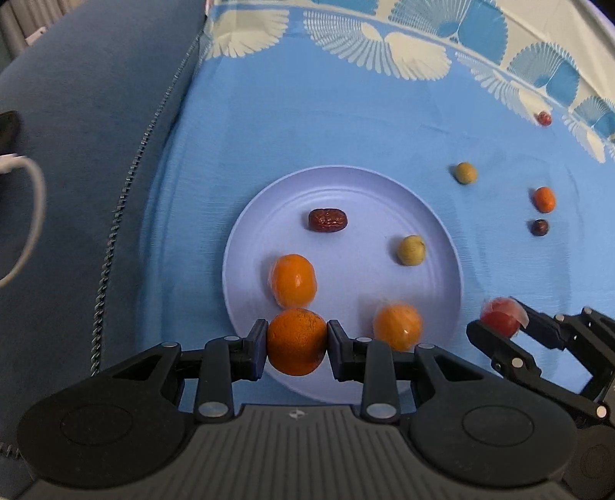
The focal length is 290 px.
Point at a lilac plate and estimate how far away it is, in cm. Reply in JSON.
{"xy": [359, 273], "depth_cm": 23.8}
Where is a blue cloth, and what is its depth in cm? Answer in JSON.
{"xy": [289, 106], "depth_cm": 31.1}
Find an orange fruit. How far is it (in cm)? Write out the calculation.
Position in the image: (298, 332)
Edges: (296, 308), (296, 375)
Apparent span = 375 - 308 = 67 px
True span: about 3.2 cm
Distance = focal length * true span / apparent span = 290 * 3.2 / 67 = 13.9 cm
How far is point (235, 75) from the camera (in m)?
0.33
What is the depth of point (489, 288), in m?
0.24
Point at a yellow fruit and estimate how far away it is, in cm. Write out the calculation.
Position in the image: (411, 250)
Edges: (411, 235), (411, 265)
Apparent span = 265 - 235 = 30 px
True span: about 2.6 cm
Distance = focal length * true span / apparent span = 290 * 2.6 / 30 = 25.1 cm
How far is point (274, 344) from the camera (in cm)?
12.7
